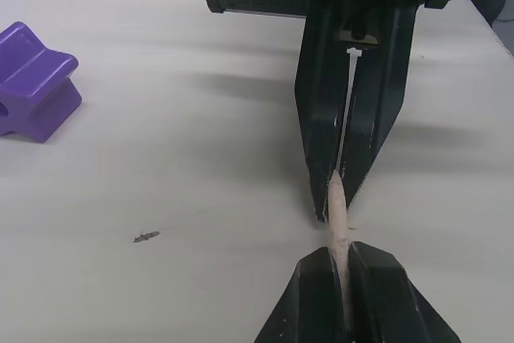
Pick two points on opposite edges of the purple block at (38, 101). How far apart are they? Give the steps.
True size ≈ 3.7 cm
Edges: (38, 38), (38, 141)
Size in pixels = 141 - 38 = 103 px
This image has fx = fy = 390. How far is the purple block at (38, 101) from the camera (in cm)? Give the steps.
Distance = focal length × true size / size in pixels = 390 × 3.7 / 103 = 14.0 cm
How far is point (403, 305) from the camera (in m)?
0.069
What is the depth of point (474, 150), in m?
0.152
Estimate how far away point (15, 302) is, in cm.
10.1
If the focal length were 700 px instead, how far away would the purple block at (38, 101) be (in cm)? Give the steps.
Distance = focal length × true size / size in pixels = 700 × 3.7 / 103 = 25.1 cm
